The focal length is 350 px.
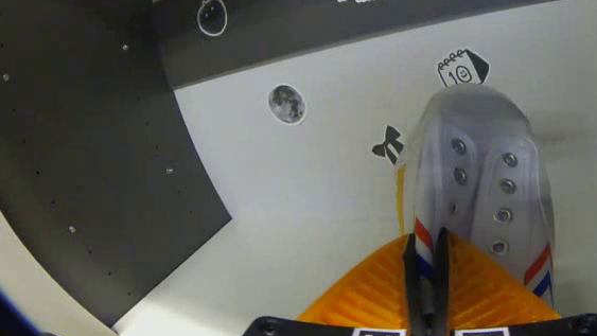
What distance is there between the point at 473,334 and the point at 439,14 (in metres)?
0.239

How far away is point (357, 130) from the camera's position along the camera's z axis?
29.6 centimetres

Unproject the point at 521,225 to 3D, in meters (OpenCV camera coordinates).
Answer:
(0.098, 0.036, 0.131)

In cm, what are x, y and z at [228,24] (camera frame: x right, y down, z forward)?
(-7.8, -14.9, 30.2)

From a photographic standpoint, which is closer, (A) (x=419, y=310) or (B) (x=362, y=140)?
(A) (x=419, y=310)

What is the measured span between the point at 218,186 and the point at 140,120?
135 millimetres

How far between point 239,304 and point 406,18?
1.014 ft

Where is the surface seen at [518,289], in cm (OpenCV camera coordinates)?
(6.7, 5.2, 9.2)

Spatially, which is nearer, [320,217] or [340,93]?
[340,93]

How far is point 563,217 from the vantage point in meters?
0.220

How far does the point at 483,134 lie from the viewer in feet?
0.468

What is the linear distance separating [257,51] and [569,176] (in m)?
0.319

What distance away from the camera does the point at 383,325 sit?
0.297ft

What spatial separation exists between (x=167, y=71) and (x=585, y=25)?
431mm

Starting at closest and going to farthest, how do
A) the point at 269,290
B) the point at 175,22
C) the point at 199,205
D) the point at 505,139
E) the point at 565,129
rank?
the point at 505,139 → the point at 565,129 → the point at 269,290 → the point at 175,22 → the point at 199,205

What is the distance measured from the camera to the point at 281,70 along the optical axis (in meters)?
0.299

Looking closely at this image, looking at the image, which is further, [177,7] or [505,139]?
[177,7]

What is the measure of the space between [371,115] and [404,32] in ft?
0.280

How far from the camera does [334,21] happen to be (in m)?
0.253

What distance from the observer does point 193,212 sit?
1.321ft

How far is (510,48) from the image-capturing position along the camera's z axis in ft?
0.656

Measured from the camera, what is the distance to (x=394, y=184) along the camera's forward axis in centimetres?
30.9

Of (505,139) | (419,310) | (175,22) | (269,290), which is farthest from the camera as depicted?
(175,22)
